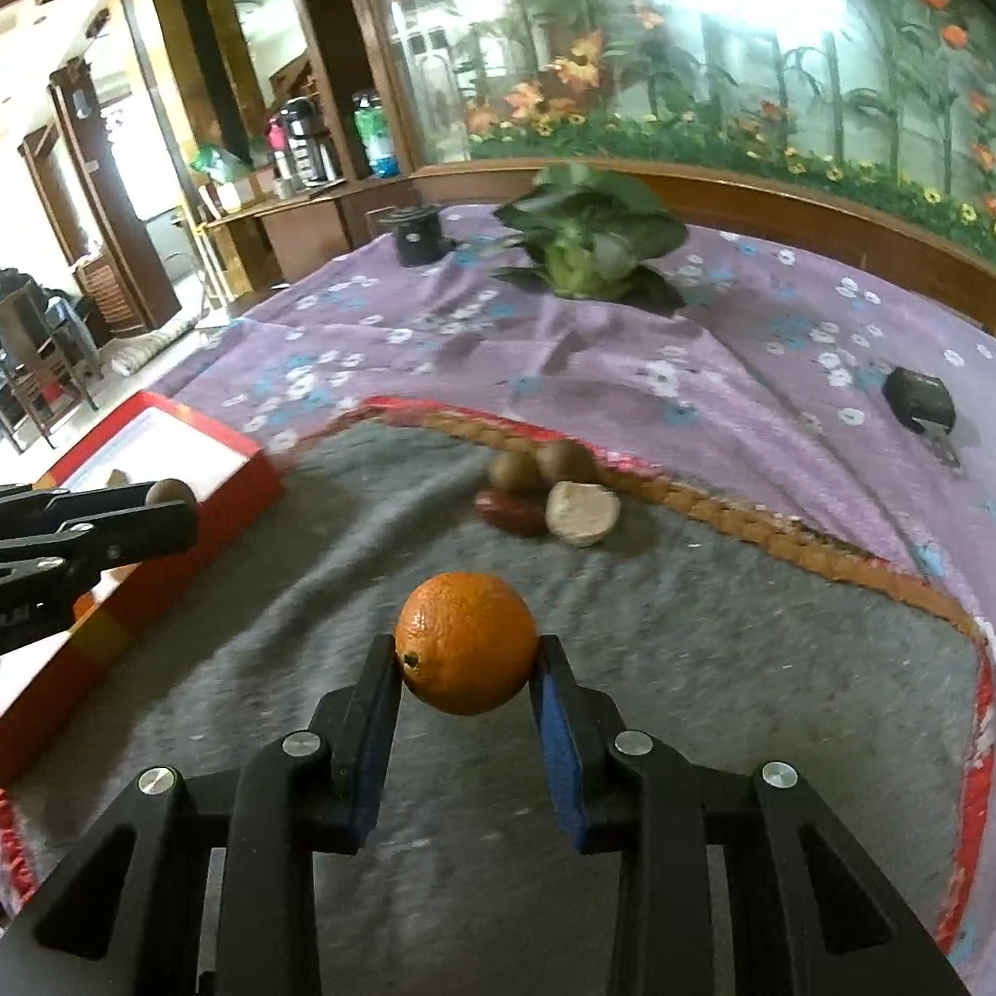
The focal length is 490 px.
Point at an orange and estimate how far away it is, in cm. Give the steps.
Pixel: (462, 634)
Edge pixels: (394, 637), (536, 650)
Size in the image = √((536 − 394)² + (650 − 637)²) = 143 px
Real size ≈ 3.2 cm
Distance = focal length × real size / size in the image = 490 × 3.2 / 143 = 11.0 cm
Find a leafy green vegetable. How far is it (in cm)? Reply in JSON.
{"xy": [586, 224], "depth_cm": 31.2}
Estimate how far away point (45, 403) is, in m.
2.41
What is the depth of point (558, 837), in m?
0.14
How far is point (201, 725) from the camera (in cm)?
17.7
